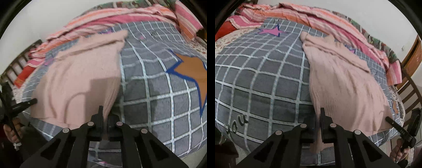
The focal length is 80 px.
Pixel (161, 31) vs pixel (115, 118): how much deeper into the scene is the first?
0.156 metres

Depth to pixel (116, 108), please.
0.109 metres

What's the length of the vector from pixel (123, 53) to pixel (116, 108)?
0.136 metres

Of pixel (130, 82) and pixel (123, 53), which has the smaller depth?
pixel (130, 82)

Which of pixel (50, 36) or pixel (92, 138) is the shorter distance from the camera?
pixel (92, 138)

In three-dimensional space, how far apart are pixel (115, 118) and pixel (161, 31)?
0.435 metres

